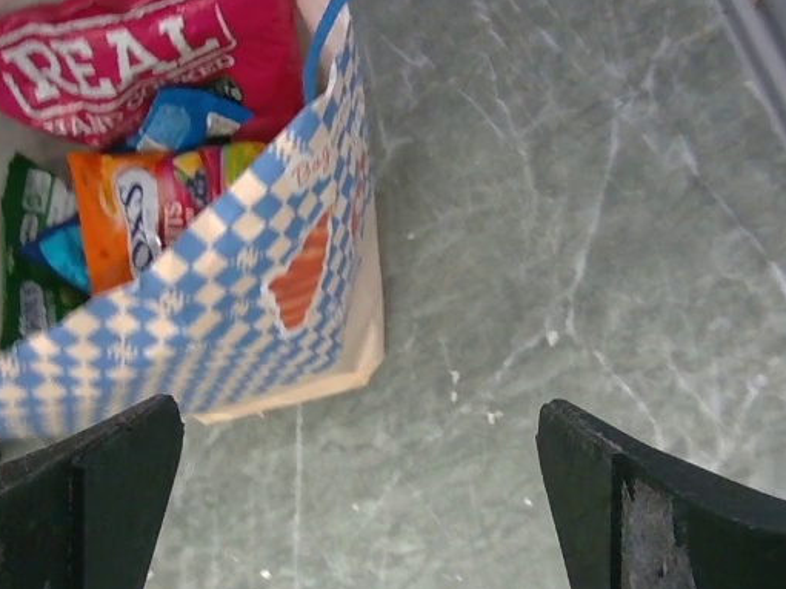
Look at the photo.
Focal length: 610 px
If you stood behind the lens, would the small blue packet at pixel [185, 119] be on your right compared to the green packet at pixel [25, 256]? Return JSON.
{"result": "yes"}
Swiping the small blue packet at pixel [185, 119] away from the gripper: left or right, from the camera's view? Return JSON.
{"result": "left"}
